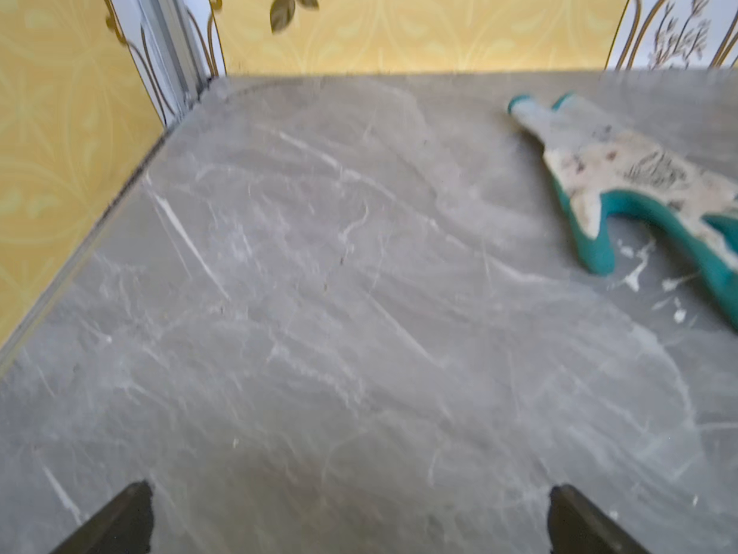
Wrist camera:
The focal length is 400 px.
### Using depth, how far is the spot at x=110, y=164 from the spot at x=372, y=133, in inches? Round it.
That's roughly 10 inches.

### The spot at x=372, y=133 — depth, in inches? Round it.
Its depth is about 13 inches.

### Distance of the spot at x=386, y=548 from the lens, in inches? Round it.
6 inches or so.

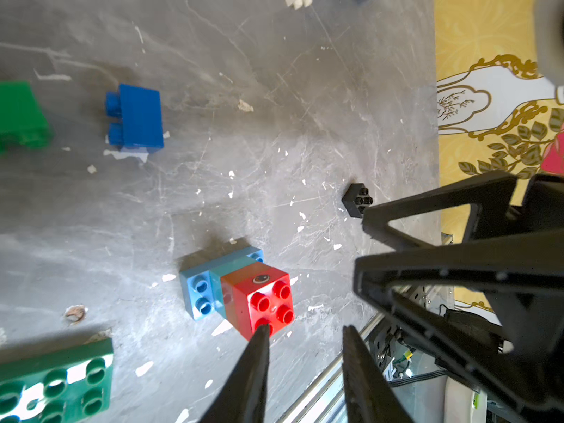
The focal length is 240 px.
### Using depth, how far is the spot at x=298, y=25 from the spot at x=76, y=145, in inches? Round it.
That's roughly 9 inches.

### The spot at x=285, y=330 — depth, in inches? Round it.
Its depth is about 10 inches.

### Distance of the spot at x=323, y=126 from the lens, in inches? Round it.
11 inches or so.

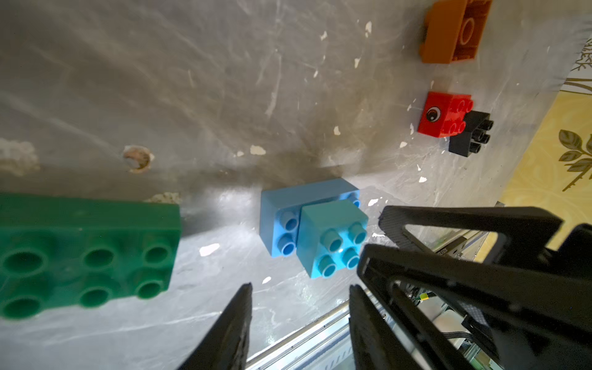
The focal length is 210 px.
### Using depth, how far is the spot at x=500, y=43 from the spot at x=153, y=352, in inches? Round it.
That's roughly 15 inches.

### The spot at x=153, y=352 — depth, in inches? Round it.
Its depth is about 5 inches.

### Distance of the spot at x=57, y=150 from the lens, in inches? Round it.
3 inches or so.

